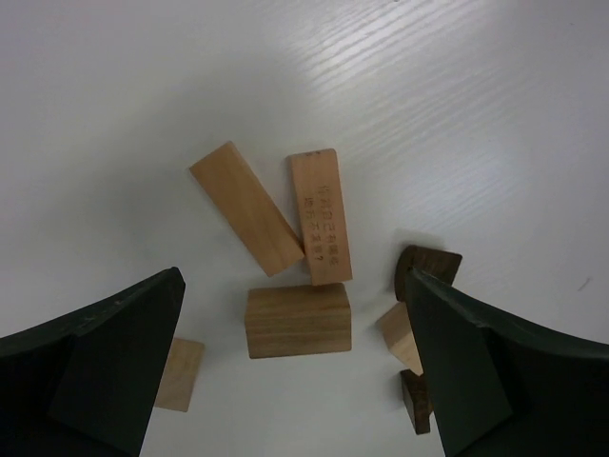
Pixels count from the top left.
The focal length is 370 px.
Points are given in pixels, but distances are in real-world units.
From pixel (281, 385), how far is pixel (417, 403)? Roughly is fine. 9 centimetres
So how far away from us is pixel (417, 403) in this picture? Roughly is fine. 24 centimetres
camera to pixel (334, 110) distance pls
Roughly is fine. 20 centimetres
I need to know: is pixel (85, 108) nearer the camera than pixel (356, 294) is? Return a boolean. True
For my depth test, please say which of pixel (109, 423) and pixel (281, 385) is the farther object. Pixel (281, 385)
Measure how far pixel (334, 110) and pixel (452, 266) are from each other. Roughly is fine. 11 centimetres
